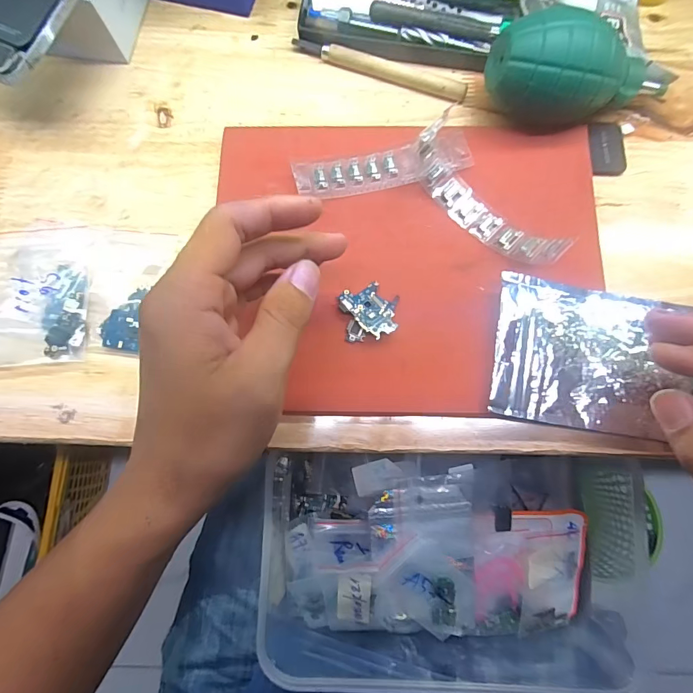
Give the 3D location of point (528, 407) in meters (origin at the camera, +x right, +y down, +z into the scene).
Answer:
(0.104, 0.035, 0.227)

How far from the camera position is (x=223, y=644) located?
0.322 metres

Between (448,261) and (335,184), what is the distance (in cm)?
8.9

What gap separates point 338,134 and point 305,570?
31.9cm

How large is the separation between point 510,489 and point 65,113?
427 mm

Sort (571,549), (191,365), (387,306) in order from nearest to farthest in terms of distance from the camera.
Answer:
(191,365) → (387,306) → (571,549)

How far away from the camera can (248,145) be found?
268mm

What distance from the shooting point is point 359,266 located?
0.826ft

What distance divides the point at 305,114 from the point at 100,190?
0.497 feet

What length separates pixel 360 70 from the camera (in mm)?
287

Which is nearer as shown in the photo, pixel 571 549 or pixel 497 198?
pixel 497 198

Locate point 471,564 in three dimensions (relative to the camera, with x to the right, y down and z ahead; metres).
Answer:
(0.091, 0.158, 0.288)

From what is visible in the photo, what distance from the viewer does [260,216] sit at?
6.65 inches

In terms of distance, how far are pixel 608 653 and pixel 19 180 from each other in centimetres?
56.2

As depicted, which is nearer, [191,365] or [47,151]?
[191,365]

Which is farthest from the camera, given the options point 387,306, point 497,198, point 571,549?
point 571,549

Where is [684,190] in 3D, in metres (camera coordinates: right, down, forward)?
(0.226, -0.104, 0.265)

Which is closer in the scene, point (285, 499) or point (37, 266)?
point (37, 266)

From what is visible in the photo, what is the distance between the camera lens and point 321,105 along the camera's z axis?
28.4cm

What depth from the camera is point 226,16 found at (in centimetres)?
30.1

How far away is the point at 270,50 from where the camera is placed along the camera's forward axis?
0.295 meters

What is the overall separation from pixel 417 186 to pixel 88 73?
25.3 cm

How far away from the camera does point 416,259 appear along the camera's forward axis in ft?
0.837
